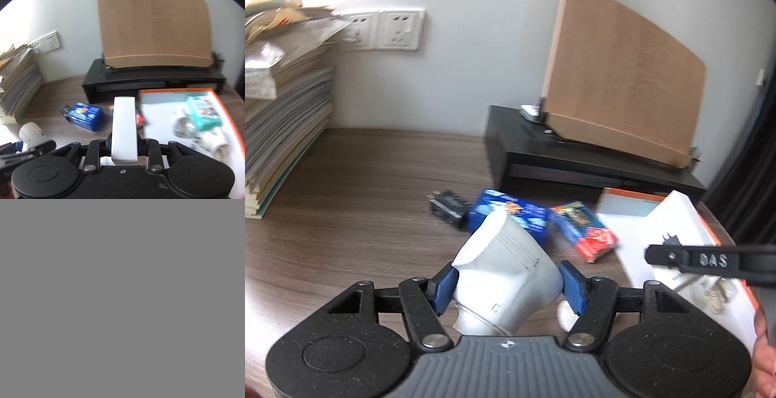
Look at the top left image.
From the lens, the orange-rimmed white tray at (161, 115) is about 0.29 m away.
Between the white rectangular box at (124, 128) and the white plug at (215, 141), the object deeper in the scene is the white plug.
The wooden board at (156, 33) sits 0.28 m from the camera.
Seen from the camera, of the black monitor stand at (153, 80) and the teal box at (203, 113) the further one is the black monitor stand.
